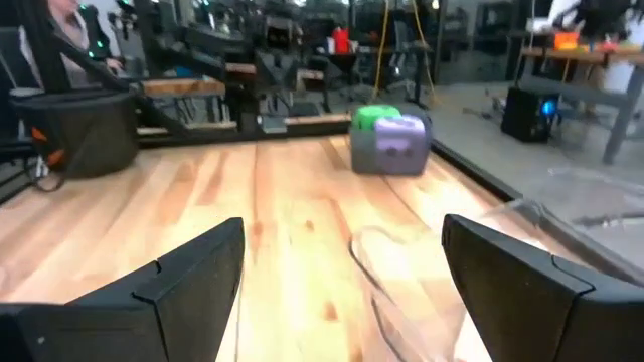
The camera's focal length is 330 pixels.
<question>For my lab report, what is the width of the purple die?
(A) 0.054 m (B) 0.081 m</question>
<answer>(B)</answer>
<question>What distance separates the purple die from the camera?
(A) 2.236 m (B) 1.087 m (C) 0.528 m</question>
<answer>(C)</answer>
